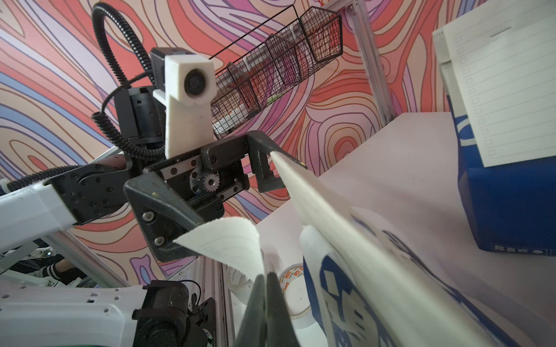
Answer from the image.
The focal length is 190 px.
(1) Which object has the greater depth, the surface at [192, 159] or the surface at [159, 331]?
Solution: The surface at [159, 331].
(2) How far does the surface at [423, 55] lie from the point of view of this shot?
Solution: 51.7 cm.
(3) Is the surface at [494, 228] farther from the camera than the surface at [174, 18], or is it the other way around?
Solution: The surface at [174, 18].
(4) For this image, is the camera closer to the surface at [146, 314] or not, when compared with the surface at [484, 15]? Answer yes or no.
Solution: No.
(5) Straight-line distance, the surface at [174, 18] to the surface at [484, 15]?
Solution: 57.9 cm.
